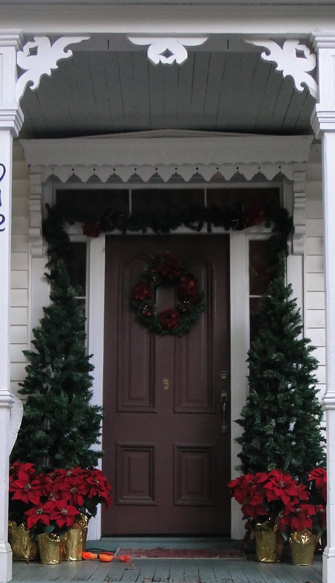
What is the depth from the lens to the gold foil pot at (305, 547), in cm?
442.2
